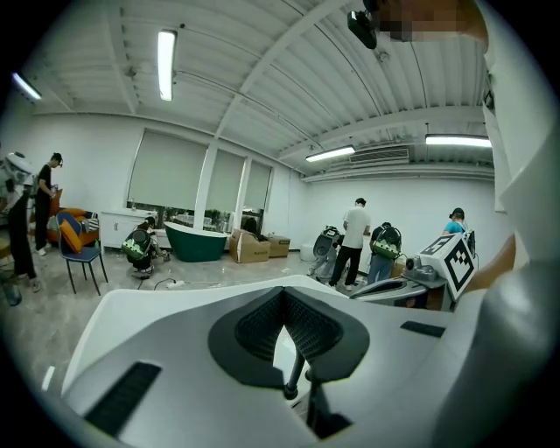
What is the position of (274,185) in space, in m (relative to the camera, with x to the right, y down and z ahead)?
(-0.188, -1.130, 3.786)

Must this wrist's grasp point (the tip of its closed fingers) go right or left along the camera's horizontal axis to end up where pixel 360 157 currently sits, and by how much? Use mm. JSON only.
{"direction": "right", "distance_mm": 1747}

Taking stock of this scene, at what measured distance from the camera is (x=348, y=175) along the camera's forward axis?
10.207 feet

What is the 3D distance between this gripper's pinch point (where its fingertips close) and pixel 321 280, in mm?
2472

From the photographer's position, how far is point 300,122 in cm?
206.2

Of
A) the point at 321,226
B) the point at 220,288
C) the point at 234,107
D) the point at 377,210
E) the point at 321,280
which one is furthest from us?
the point at 321,226

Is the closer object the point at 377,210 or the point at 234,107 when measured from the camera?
the point at 234,107

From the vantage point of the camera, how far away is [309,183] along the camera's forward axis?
454.4 centimetres

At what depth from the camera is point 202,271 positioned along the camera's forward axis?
1.943m

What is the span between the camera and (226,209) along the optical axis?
315.7 centimetres

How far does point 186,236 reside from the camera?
6.483ft

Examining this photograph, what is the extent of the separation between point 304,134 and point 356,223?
5.874ft

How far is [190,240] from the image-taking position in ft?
6.642

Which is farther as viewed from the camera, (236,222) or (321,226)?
(321,226)

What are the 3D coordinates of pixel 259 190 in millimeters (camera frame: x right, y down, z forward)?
(-598, -933, 3619)

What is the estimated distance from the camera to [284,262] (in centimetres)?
318.9

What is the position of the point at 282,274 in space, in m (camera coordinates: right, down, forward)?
(0.029, 1.007, 2.500)

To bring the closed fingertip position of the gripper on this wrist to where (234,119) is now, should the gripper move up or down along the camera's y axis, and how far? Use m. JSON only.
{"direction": "up", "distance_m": 2.107}

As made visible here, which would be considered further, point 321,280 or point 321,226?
point 321,226

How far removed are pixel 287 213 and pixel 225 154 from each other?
246.4 centimetres

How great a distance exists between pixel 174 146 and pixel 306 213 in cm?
421.1

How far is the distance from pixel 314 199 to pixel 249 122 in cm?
299.7

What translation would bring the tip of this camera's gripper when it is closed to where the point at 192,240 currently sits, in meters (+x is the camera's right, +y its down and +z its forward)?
(-1.556, 0.241, 1.935)

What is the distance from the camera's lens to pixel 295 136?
2523mm

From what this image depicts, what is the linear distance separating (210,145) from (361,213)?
3.421 metres

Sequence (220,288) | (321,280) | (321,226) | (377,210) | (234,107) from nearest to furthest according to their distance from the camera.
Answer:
(220,288)
(234,107)
(321,280)
(377,210)
(321,226)

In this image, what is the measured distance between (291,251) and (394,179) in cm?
360.9
